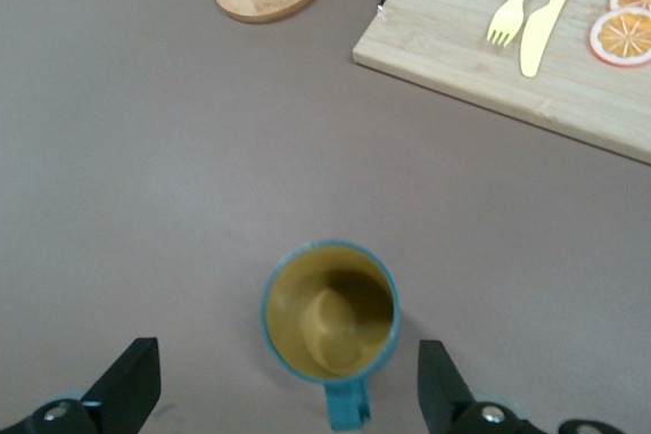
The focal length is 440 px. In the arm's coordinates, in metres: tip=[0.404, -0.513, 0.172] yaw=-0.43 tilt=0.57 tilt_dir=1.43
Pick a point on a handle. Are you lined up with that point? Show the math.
Handle: pixel (347, 398)
Going straight down, the gripper lands at: (329, 380)
Error right in the image ≈ 0.009 m
Error up in the image ≈ -0.009 m
Image right, in the arm's axes = (cos(yaw), sin(yaw)) = (cos(-0.43), sin(-0.43)) = (0.909, -0.417)
Image up, in the arm's axes = (-sin(yaw), cos(yaw)) = (0.417, 0.909)
Move = error right × image right + error up × image up = 0.009 × (0.909, -0.417) + (-0.009) × (0.417, 0.909) = (0.004, -0.012) m
New position = tip + move = (0.404, -0.513) + (0.004, -0.012) = (0.408, -0.525) m
Distance to move = √(0.004² + (-0.012)²) = 0.013 m
Lined up (within 0.02 m)? 0.013 < 0.02, so yes
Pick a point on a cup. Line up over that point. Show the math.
Cup: pixel (331, 316)
Going straight down, the gripper lands at: (329, 380)
Error right in the image ≈ -0.013 m
Error up in the image ≈ 0.054 m
Image right, in the arm's axes = (cos(yaw), sin(yaw)) = (cos(-0.43), sin(-0.43)) = (0.909, -0.417)
Image up, in the arm's axes = (-sin(yaw), cos(yaw)) = (0.417, 0.909)
Move = error right × image right + error up × image up = -0.013 × (0.909, -0.417) + 0.054 × (0.417, 0.909) = (0.011, 0.055) m
New position = tip + move = (0.404, -0.513) + (0.011, 0.055) = (0.415, -0.458) m
Distance to move = √(0.011² + 0.055²) = 0.056 m
Lined up before the move (within 0.02 m)? 0.056 ≥ 0.02, so no
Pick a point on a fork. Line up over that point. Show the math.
Fork: pixel (507, 23)
Going straight down, the gripper lands at: (329, 380)
Error right in the image ≈ 0.165 m
Error up in the image ≈ 0.305 m
Image right, in the arm's axes = (cos(yaw), sin(yaw)) = (cos(-0.43), sin(-0.43)) = (0.909, -0.417)
Image up, in the arm's axes = (-sin(yaw), cos(yaw)) = (0.417, 0.909)
Move = error right × image right + error up × image up = 0.165 × (0.909, -0.417) + 0.305 × (0.417, 0.909) = (0.277, 0.208) m
New position = tip + move = (0.404, -0.513) + (0.277, 0.208) = (0.681, -0.305) m
Distance to move = √(0.277² + 0.208²) = 0.346 m
Lined up before the move (within 0.02 m)? 0.346 ≥ 0.02, so no
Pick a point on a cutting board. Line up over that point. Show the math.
Cutting board: pixel (425, 39)
Going straight down, the gripper lands at: (329, 380)
Error right in the image ≈ 0.091 m
Error up in the image ≈ 0.306 m
Image right, in the arm's axes = (cos(yaw), sin(yaw)) = (cos(-0.43), sin(-0.43)) = (0.909, -0.417)
Image up, in the arm's axes = (-sin(yaw), cos(yaw)) = (0.417, 0.909)
Move = error right × image right + error up × image up = 0.091 × (0.909, -0.417) + 0.306 × (0.417, 0.909) = (0.210, 0.240) m
New position = tip + move = (0.404, -0.513) + (0.210, 0.240) = (0.614, -0.273) m
Distance to move = √(0.210² + 0.240²) = 0.319 m
Lined up before the move (within 0.02 m)? 0.319 ≥ 0.02, so no
